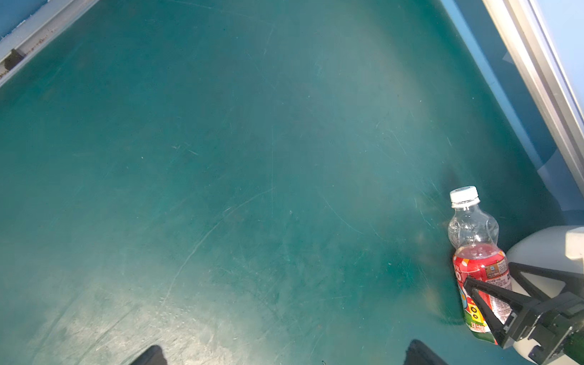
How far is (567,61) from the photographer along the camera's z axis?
0.350 metres

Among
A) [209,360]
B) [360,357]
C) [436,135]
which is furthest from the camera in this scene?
[436,135]

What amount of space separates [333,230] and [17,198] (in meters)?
0.281

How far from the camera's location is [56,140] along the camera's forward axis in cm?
18.7

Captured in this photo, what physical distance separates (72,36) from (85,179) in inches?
4.21

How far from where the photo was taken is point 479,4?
0.367 metres

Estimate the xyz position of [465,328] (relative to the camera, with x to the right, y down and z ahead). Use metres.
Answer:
(0.278, 0.219, 0.370)

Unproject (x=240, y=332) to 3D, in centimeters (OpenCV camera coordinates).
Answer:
(-5.2, 14.2, 22.7)

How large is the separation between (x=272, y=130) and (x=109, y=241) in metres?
0.178

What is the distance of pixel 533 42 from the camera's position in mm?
333

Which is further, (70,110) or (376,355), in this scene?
(376,355)

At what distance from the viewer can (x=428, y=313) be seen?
13.34 inches

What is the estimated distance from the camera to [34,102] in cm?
18.4

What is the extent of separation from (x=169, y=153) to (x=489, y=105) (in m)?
0.505

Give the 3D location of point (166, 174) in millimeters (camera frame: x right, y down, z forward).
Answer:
(-114, -6, 216)

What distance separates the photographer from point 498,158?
435mm

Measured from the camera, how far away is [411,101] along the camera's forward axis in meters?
0.354

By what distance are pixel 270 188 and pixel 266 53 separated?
0.134 meters

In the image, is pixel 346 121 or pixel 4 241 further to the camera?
pixel 346 121

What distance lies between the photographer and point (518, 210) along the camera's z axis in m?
0.452

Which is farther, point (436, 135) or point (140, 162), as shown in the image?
point (436, 135)

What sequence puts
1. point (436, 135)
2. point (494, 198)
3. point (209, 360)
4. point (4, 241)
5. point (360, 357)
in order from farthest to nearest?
point (494, 198), point (436, 135), point (360, 357), point (209, 360), point (4, 241)

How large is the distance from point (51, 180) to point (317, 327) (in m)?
0.280
